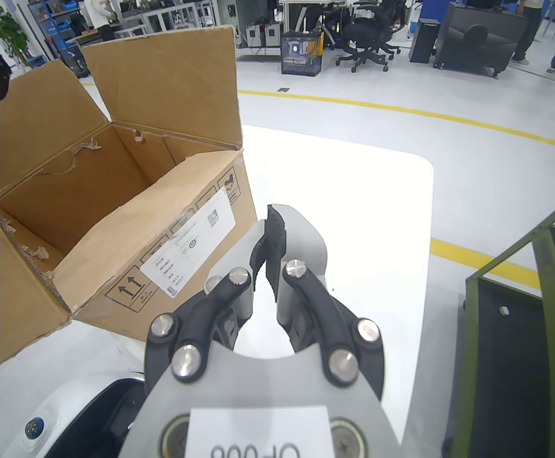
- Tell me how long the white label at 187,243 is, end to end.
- Maybe 12.3 cm.
